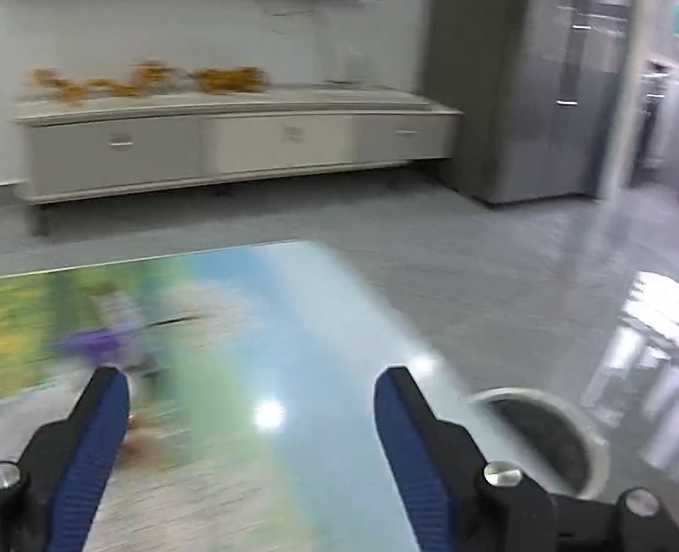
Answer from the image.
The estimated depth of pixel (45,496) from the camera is 0.07 meters.
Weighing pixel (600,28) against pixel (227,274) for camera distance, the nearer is pixel (227,274).
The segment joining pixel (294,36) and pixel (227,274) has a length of 1.67 meters.
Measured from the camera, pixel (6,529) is 0.06 meters away.
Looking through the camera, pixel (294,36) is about 1.93 meters away.
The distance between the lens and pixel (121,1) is 1.47 meters.
